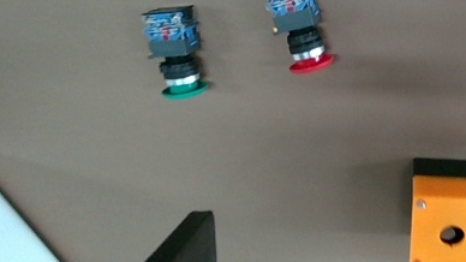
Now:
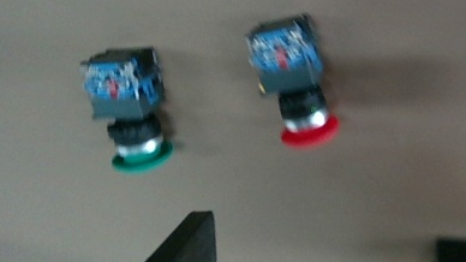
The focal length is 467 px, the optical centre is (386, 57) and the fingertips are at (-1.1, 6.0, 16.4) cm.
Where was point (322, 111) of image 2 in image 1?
[320, 47]
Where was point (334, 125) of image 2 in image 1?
[329, 58]
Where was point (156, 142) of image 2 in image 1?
[195, 78]
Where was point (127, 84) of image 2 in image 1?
[176, 29]
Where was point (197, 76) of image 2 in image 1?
[225, 27]
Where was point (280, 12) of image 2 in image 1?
out of view
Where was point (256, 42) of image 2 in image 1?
out of view
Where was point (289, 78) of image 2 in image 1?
[294, 19]
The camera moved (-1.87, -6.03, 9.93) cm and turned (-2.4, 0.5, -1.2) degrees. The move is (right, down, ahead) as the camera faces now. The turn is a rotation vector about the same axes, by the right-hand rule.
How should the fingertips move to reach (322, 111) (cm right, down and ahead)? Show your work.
In image 1: (320, 47)
Lens distortion: small
Without the rotation = (320, 47) rotated by (2.4, -0.5, 1.2) degrees = (316, 26)
Parallax in y = 26 - 111 = -85 px
Pixels from centre = 26 - 57 = -31 px
Depth = (focal length × move down - pixels from centre × move ahead) / parallax = (467 × (-6.03) - (-31) × 9.93) / (-85) = (-2816.01 - (-307.83)) / (-85) = -2508.18 / (-85) = 29.5 cm
Right of the camera = (x - centre x) × depth / focal length = (322 - 386) × 29.5 / 467 = -4.0 cm
Down from the camera = (y - centre y) × depth / focal length = (111 - 57) × 29.5 / 467 = 3.4 cm
Offset = (right, down, depth) - fingertips = (-4.0, 3.4, 29.5) - (-1.1, 6.0, 16.4) = (-2.9, -2.6, 13.1) cm
Would closing now pinch that exact spot? no
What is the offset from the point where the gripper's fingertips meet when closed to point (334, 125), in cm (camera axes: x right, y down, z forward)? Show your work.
In image 1: (329, 58)
Lens distortion: small
Without the rotation = (329, 58) rotated by (2.4, -0.5, 1.2) degrees = (325, 37)
Parallax in y = 37 - 125 = -88 px
Pixels from centre = 37 - 57 = -20 px
Depth = (focal length × move down - pixels from centre × move ahead) / parallax = (467 × (-6.03) - (-20) × 9.93) / (-88) = (-2816.01 - (-198.6)) / (-88) = -2617.41 / (-88) = 29.7 cm
Right of the camera = (x - centre x) × depth / focal length = (334 - 386) × 29.7 / 467 = -3.3 cm
Down from the camera = (y - centre y) × depth / focal length = (125 - 57) × 29.7 / 467 = 4.3 cm
Offset = (right, down, depth) - fingertips = (-3.3, 4.3, 29.7) - (-1.1, 6.0, 16.4) = (-2.2, -1.7, 13.3) cm
Would closing now pinch that exact spot? no
